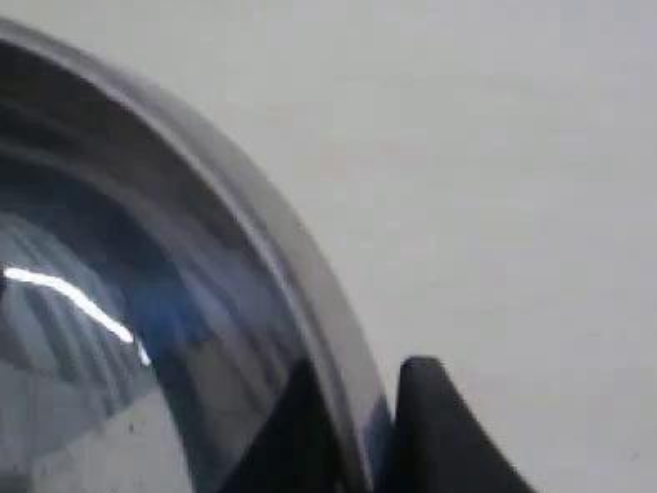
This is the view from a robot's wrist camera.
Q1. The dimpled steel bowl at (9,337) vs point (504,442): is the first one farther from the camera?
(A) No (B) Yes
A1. A

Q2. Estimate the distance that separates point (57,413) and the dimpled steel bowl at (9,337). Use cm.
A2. 1.7 cm

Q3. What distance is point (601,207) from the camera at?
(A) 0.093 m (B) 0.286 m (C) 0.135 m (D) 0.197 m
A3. B

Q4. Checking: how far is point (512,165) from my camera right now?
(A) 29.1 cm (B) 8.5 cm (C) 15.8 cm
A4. A

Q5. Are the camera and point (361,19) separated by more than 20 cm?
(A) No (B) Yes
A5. B

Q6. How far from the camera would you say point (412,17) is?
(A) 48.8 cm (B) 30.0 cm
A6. B

